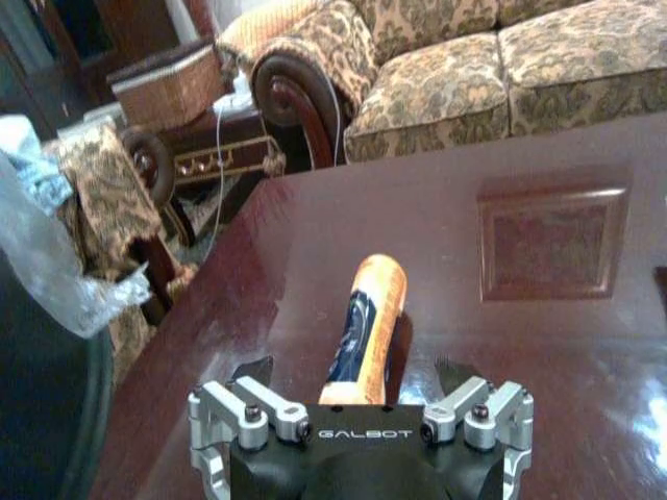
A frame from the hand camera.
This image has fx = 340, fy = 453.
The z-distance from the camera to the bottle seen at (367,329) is 0.34 metres.
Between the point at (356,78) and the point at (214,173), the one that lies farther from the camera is the point at (214,173).
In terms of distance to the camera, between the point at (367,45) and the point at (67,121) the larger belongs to the point at (67,121).
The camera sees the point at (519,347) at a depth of 0.35 metres.
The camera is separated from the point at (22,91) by 2.17 metres.
